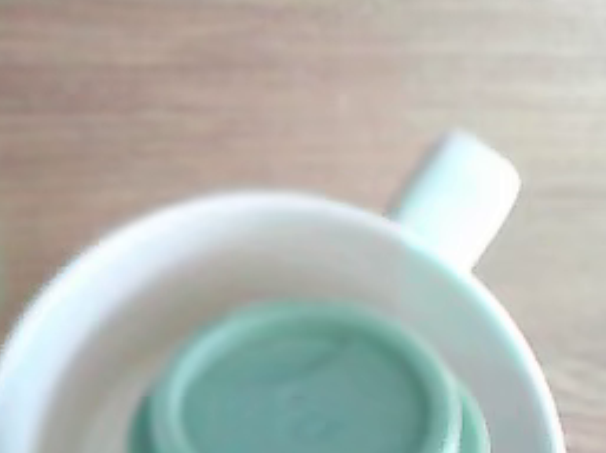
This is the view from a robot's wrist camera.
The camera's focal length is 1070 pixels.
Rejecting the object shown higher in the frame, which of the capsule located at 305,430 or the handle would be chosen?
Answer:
the capsule
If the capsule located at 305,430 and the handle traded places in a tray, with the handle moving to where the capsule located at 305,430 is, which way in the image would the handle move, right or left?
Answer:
left
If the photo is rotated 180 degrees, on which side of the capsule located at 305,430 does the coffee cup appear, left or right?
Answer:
right
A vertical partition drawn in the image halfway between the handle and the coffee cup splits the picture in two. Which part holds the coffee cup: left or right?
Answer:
left
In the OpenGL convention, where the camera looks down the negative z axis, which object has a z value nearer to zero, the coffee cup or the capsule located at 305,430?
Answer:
the capsule
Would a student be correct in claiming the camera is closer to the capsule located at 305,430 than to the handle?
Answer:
yes
